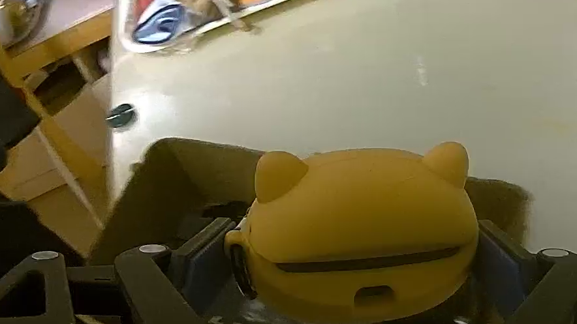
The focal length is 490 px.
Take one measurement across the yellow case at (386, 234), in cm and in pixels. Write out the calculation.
Physical size ≈ 6.3 cm
Edge pixels: (225, 243), (479, 229)
Size in pixels = √((479 - 225)² + (243 - 229)²) = 254 px
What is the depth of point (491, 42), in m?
0.441
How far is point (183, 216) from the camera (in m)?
0.321
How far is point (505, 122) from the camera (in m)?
0.375
